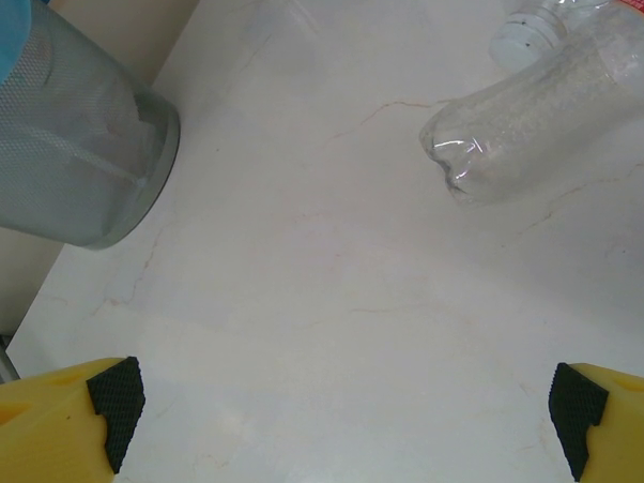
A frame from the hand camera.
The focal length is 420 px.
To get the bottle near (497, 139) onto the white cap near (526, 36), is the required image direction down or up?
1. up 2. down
1. up
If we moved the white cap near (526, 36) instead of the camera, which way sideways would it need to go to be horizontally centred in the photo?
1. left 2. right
1. left
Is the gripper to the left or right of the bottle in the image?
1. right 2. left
2. left
